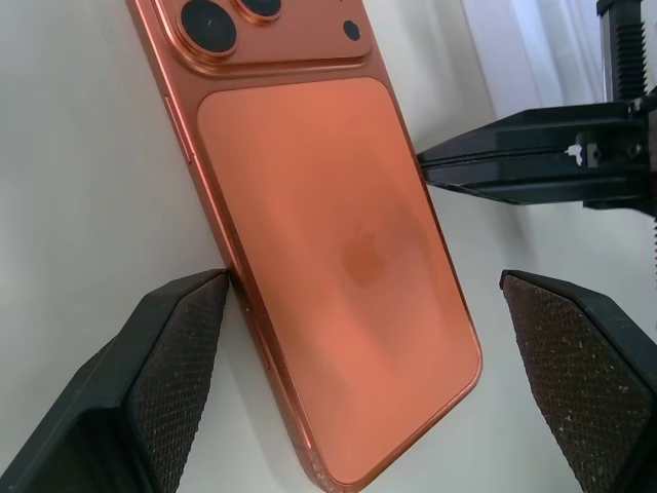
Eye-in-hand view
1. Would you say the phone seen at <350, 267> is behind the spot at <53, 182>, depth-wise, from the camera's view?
yes
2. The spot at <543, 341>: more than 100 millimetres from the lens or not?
no
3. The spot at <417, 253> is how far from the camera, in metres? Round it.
0.12 metres
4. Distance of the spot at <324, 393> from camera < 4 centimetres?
no
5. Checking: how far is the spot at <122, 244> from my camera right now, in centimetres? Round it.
8 centimetres
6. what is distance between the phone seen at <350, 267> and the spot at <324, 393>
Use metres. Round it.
0.03 metres
